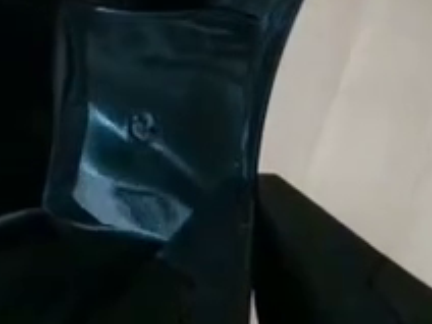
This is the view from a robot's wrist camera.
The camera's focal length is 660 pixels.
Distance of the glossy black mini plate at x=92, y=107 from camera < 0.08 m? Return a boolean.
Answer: false
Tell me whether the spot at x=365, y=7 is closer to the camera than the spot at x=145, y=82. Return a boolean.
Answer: false
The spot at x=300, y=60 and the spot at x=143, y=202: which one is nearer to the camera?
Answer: the spot at x=143, y=202
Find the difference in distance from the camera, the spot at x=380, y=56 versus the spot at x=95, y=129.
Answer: about 0.197 m
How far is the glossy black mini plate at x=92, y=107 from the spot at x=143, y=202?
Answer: about 0.022 m
